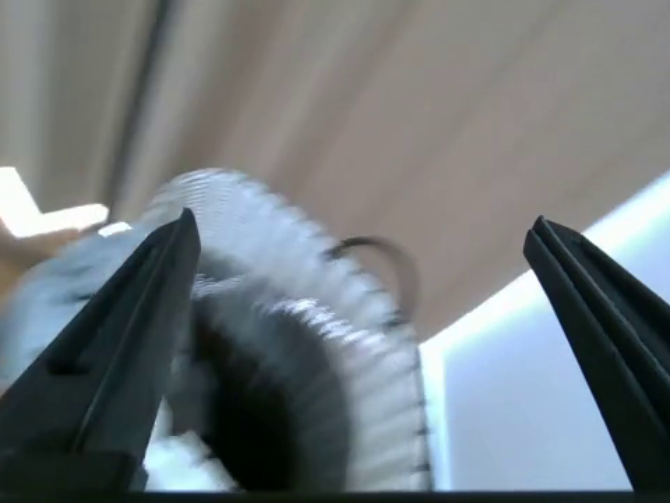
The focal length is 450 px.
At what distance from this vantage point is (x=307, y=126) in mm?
785

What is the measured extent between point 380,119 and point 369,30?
15.9 centimetres

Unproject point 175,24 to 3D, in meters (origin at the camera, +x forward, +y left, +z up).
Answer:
(0.655, 0.231, 0.328)

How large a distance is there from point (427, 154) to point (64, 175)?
2.302ft

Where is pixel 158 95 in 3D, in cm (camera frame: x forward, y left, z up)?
(75.2, 29.2, 25.7)

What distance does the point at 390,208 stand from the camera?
38.15 inches

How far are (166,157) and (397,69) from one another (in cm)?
45.0

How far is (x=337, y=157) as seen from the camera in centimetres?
84.4

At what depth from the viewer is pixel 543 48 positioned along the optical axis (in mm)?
699

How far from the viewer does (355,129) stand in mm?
798

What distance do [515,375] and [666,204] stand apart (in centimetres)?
40.8

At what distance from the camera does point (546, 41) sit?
0.69 m

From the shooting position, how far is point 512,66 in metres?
0.72

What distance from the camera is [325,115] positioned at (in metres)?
0.77

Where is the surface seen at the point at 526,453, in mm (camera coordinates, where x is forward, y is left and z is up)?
(838, -355, -373)

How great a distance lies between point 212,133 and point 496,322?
27.41 inches

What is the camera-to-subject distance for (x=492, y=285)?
1.02 m

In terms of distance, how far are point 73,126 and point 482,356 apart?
92.2cm
